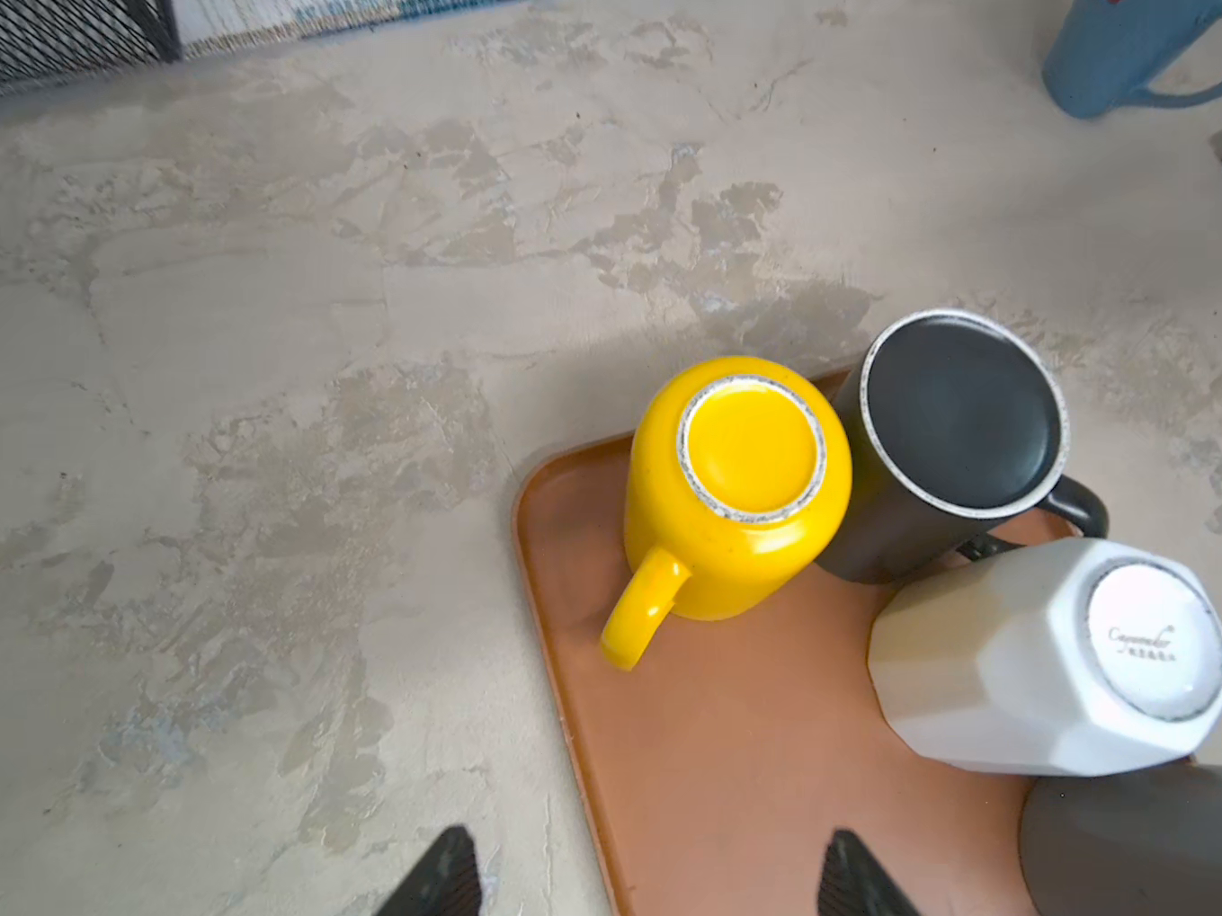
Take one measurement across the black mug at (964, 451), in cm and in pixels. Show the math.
True span: about 7.7 cm
Edges: (849, 440), (1063, 462)
Apparent span = sqrt((1063 - 849)^2 + (462 - 440)^2) = 215 px
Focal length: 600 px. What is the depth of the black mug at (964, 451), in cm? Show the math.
Depth = focal length * true span / apparent span = 600 * 7.7 / 215 = 21.5 cm
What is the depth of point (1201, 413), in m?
0.351
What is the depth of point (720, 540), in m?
0.200
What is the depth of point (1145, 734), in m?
0.180
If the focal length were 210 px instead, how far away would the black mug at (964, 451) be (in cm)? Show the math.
Depth = focal length * true span / apparent span = 210 * 7.7 / 215 = 7.5 cm
